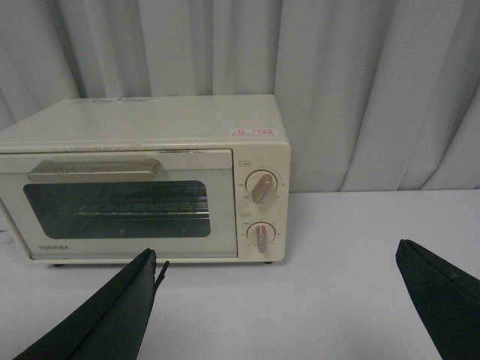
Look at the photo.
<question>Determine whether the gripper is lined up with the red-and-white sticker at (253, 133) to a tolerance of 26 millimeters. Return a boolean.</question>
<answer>False</answer>
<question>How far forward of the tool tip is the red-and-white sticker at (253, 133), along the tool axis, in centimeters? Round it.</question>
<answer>About 24 centimeters.</answer>
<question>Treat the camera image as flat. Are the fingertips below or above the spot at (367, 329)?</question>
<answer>Above.</answer>
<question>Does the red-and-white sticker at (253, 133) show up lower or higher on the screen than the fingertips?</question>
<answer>Higher.</answer>
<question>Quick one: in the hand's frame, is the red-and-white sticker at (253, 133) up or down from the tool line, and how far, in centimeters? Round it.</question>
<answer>Down 5 centimeters.</answer>
